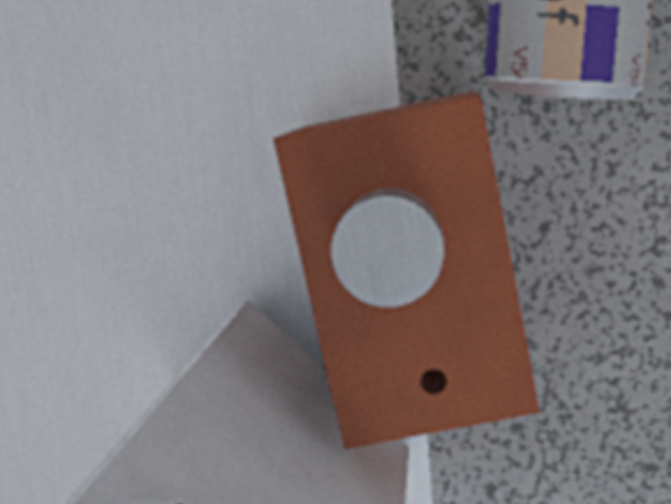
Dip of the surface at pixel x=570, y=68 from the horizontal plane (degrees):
2
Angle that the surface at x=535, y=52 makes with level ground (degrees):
27
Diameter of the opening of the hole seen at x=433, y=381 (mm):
8
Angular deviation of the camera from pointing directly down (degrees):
10
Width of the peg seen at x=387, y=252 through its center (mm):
31
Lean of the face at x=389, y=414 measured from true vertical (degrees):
90
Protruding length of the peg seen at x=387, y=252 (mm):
21
